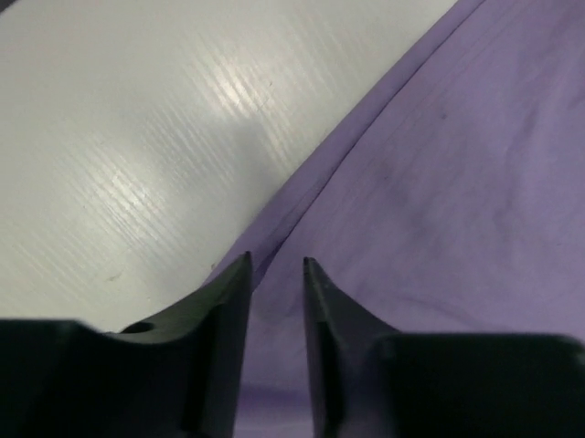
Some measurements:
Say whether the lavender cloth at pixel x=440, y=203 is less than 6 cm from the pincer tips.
no
